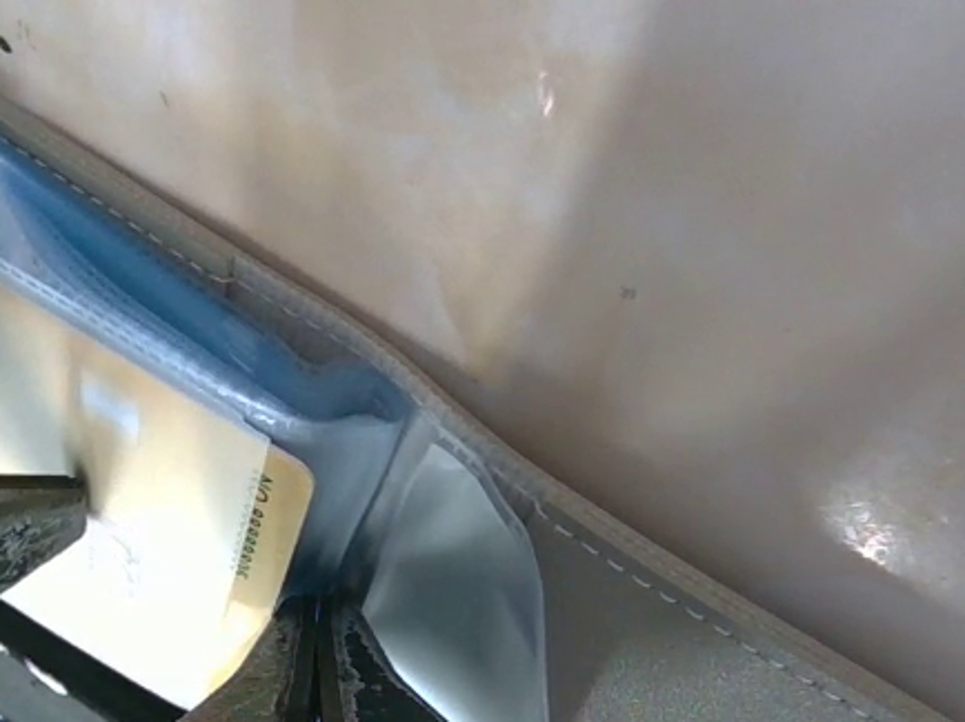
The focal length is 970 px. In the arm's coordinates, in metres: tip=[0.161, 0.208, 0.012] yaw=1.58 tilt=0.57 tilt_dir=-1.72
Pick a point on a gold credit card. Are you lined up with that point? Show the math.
Gold credit card: at (158, 594)
Where the gripper would land: (330, 599)
Gap right in the image ≈ -0.027 m
Gap up in the image ≈ -0.007 m
Image right, in the arm's axes = (cos(yaw), sin(yaw)) = (cos(1.58), sin(1.58)) = (-0.009, 1.000)
Image up, in the arm's axes = (-sin(yaw), cos(yaw)) = (-1.000, -0.009)
Move = gap right × image right + gap up × image up = -0.027 × (-0.009, 1.000) + (-0.007) × (-1.000, -0.009) = (0.007, -0.027) m
New position = tip + move = (0.161, 0.208) + (0.007, -0.027) = (0.168, 0.181) m
Length of the move = √(0.007² + (-0.027)²) = 0.028 m
Lined up (within 0.02 m)? 0.028 ≥ 0.02, so no
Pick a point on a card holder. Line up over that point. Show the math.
Card holder: at (623, 683)
Where the gripper would land: (330, 599)
Gap right in the image ≈ 0.046 m
Gap up in the image ≈ 0.023 m (measured parallel to the ground, though from here the point appears below the landing spot)
Image right, in the arm's axes = (cos(yaw), sin(yaw)) = (cos(1.58), sin(1.58)) = (-0.009, 1.000)
Image up, in the arm's axes = (-sin(yaw), cos(yaw)) = (-1.000, -0.009)
Move = gap right × image right + gap up × image up = 0.046 × (-0.009, 1.000) + 0.023 × (-1.000, -0.009) = (-0.023, 0.046) m
New position = tip + move = (0.161, 0.208) + (-0.023, 0.046) = (0.138, 0.254) m
Length of the move = √((-0.023)² + 0.046²) = 0.051 m
Lined up to begin with (within 0.02 m)? 0.051 ≥ 0.02, so no
